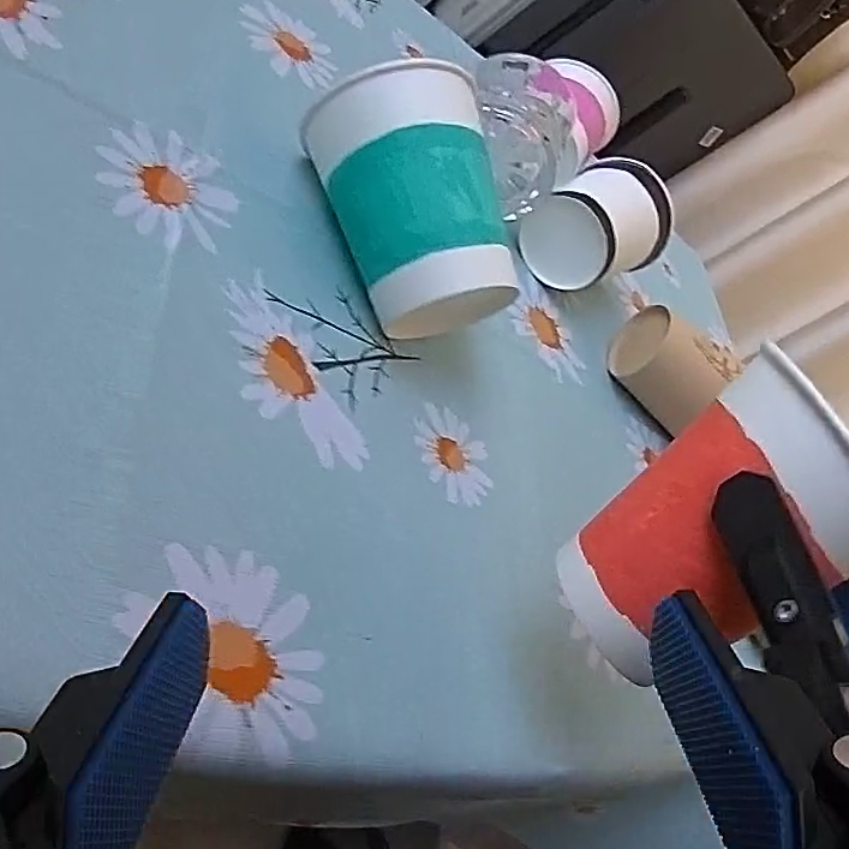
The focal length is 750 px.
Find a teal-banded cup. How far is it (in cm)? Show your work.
Position in the image: (394, 139)
Edges: (339, 223), (491, 172)
Size in the image = sqrt((491 - 339)^2 + (223 - 172)^2) = 160 px
Physical size ≈ 6.0 cm
Depth = focal length * physical size / size in the image = 750 * 6.0 / 160 = 28.1 cm
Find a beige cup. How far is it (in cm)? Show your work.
Position in the image: (674, 366)
Edges: (634, 397), (700, 331)
Size in the image = sqrt((700 - 634)^2 + (397 - 331)^2) = 93 px
Physical size ≈ 5.5 cm
Depth = focal length * physical size / size in the image = 750 * 5.5 / 93 = 44.4 cm
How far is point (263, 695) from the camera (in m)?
0.180
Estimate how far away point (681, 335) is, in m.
0.406
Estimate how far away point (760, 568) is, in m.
0.167
